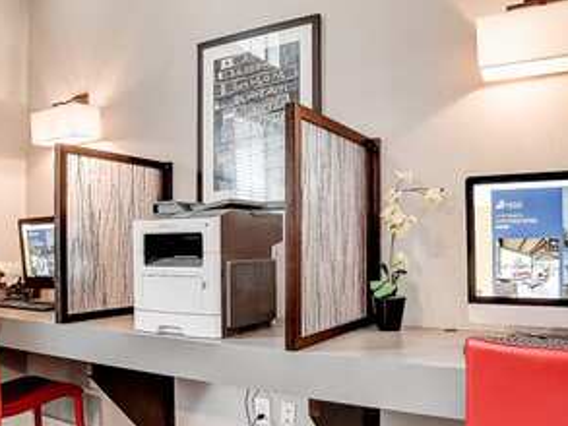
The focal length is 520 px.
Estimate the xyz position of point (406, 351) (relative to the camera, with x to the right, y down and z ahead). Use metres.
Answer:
(0.37, 0.41, 1.52)

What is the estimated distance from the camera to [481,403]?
110cm

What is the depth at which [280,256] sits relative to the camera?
91.7 inches

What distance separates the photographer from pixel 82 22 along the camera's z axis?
3.20 metres

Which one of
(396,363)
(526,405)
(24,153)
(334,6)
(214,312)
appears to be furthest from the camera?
(24,153)

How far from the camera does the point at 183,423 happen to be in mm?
2518

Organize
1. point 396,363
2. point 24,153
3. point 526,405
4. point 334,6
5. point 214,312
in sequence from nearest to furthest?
point 526,405, point 396,363, point 214,312, point 334,6, point 24,153

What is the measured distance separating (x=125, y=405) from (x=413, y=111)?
181cm

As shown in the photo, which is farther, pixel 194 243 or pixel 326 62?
pixel 326 62

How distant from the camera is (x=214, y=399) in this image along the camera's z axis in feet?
7.94

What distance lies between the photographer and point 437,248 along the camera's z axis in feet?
6.38

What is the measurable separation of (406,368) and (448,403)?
0.14 metres

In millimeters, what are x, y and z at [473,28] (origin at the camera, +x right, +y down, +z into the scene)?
(700, -671, 1931)

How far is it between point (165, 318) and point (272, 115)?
1029 mm

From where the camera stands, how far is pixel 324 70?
2.27 m

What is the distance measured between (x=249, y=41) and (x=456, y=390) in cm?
181

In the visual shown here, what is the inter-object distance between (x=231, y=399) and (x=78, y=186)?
115cm

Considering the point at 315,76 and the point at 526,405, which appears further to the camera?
the point at 315,76

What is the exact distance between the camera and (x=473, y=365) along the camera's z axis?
111cm

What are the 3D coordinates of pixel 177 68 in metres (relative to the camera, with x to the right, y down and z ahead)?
(-0.53, -0.72, 2.74)

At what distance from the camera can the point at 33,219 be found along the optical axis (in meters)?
2.99

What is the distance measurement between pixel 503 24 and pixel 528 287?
2.78 ft

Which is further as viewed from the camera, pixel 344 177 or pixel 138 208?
pixel 138 208
